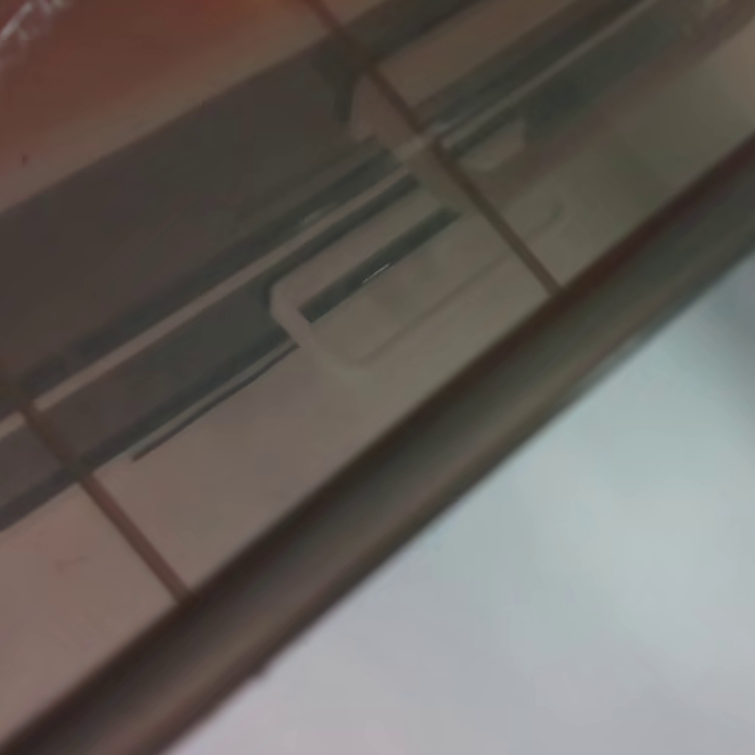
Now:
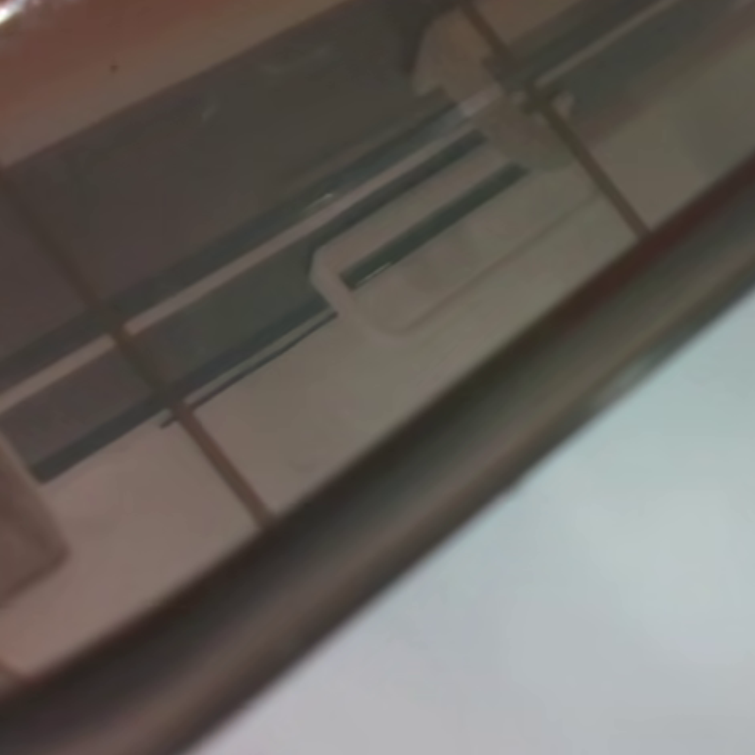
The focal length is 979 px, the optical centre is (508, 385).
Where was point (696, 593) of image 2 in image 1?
[669, 604]
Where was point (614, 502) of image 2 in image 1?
[584, 517]
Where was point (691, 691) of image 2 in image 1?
[667, 700]
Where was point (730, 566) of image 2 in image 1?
[701, 575]
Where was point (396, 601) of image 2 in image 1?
[371, 624]
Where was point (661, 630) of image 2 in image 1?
[635, 642]
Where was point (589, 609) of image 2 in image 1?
[562, 624]
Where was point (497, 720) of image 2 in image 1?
[475, 737]
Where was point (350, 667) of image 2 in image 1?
[327, 691]
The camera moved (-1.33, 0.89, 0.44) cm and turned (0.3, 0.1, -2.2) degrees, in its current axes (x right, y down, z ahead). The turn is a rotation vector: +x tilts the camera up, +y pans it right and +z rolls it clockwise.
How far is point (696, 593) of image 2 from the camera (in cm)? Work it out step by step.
In image 1: (669, 604)
Lens distortion: small
Corrected for the turn = (669, 604) rotated by (-0.3, -0.1, 2.2) degrees = (659, 615)
Disparity in x = 659 − 696 = -37 px
Pixels from centre = 659 − 508 = 151 px
Depth = (focal length × move right − pixels from centre × move ahead) / disparity = (979 × (-1.33) − 151 × 0.44) / (-37) = (-1302.07 − 66.44) / (-37) = -1368.51 / (-37) = 37.0 cm
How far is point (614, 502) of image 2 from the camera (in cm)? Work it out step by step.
In image 1: (584, 517)
Lens distortion: small
Corrected for the turn = (584, 517) rotated by (-0.3, -0.1, 2.2) degrees = (577, 525)
Disparity in x = 577 − 614 = -37 px
Pixels from centre = 577 − 508 = 69 px
Depth = (focal length × move right − pixels from centre × move ahead) / disparity = (979 × (-1.33) − 69 × 0.44) / (-37) = (-1302.07 − 30.36) / (-37) = -1332.43 / (-37) = 36.0 cm
